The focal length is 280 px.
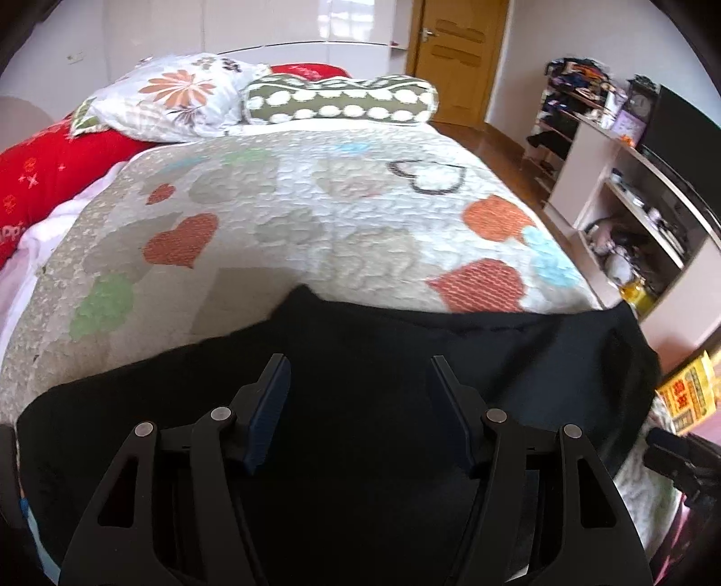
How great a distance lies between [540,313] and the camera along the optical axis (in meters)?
0.208

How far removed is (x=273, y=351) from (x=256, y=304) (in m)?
0.055

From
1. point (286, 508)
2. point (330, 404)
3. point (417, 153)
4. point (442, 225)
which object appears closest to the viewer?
point (286, 508)

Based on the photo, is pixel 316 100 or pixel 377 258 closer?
pixel 377 258

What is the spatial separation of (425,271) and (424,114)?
0.459 metres

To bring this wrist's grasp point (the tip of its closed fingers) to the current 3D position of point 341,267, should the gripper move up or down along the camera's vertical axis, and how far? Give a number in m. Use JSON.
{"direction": "up", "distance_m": 0.057}

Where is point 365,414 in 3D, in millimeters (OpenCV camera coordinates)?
(4, 63, 138)

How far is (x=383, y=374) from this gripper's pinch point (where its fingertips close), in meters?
0.030

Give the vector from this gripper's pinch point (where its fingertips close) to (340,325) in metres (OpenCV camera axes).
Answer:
(-0.010, -0.016, 0.044)

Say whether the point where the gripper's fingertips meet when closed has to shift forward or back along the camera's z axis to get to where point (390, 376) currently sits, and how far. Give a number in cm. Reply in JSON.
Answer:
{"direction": "forward", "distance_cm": 2.3}

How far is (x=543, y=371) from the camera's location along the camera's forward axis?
152mm

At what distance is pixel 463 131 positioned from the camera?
2.193 metres

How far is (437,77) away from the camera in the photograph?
193.6 centimetres

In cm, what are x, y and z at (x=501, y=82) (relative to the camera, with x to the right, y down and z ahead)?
(146.5, -216.2, 190.6)

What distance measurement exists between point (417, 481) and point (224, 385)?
117 mm

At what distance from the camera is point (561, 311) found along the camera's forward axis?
0.698 feet

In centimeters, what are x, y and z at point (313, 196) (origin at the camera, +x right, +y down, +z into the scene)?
(-4.8, -11.0, 29.6)

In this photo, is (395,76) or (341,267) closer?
(341,267)

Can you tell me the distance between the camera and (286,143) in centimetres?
38.8

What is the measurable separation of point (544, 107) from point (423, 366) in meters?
2.182

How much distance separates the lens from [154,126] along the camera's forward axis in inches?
14.34

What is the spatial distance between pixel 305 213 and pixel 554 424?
28.6cm

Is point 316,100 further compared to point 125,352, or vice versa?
point 316,100

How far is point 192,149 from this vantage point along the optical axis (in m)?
0.385

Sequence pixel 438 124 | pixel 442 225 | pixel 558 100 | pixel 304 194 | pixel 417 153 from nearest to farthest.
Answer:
pixel 442 225
pixel 304 194
pixel 417 153
pixel 558 100
pixel 438 124

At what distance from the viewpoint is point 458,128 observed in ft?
7.427

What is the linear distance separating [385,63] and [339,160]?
179.8 centimetres
